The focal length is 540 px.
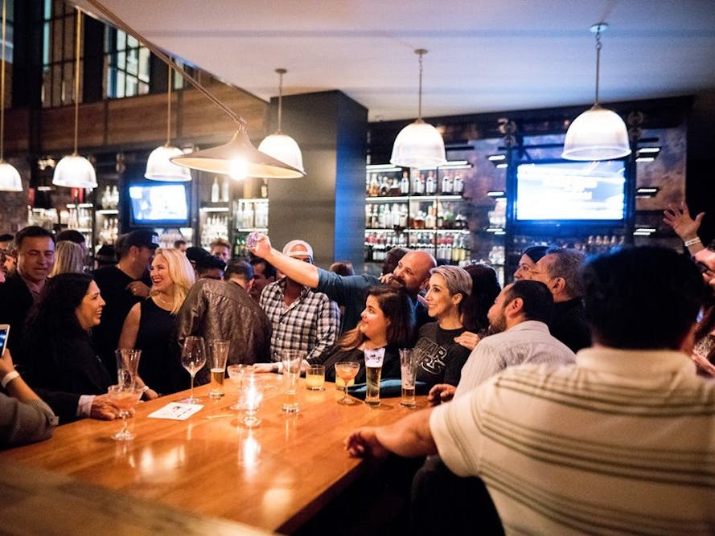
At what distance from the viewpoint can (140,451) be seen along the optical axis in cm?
161

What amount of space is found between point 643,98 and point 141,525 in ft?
18.9

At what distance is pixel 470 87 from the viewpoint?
5.01 meters

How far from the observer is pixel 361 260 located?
5772 mm

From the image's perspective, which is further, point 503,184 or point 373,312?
point 503,184

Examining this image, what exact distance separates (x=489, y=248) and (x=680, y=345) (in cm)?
524

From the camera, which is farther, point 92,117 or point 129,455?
point 92,117

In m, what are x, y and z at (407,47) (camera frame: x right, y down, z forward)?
(0.37, -1.65, 4.01)

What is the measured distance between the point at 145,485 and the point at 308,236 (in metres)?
4.15

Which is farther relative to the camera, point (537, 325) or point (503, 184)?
point (503, 184)

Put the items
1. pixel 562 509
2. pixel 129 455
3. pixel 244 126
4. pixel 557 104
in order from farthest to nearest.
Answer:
pixel 557 104 > pixel 244 126 > pixel 129 455 > pixel 562 509

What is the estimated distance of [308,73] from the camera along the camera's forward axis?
474 cm

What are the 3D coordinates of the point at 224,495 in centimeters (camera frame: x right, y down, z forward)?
(-33, 57, 134)

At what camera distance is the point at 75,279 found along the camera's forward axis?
2425mm

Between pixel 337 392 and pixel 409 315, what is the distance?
60 centimetres

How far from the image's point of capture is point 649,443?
1.08 metres

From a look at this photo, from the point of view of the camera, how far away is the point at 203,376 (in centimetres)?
283

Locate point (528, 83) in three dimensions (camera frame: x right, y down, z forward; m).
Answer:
(1.53, -1.66, 4.84)

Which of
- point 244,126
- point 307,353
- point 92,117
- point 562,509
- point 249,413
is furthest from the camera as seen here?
point 92,117

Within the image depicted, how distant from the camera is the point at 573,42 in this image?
3.89m

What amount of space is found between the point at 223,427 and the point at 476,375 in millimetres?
936

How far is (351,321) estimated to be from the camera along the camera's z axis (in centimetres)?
352

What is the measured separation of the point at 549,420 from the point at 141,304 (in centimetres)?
250
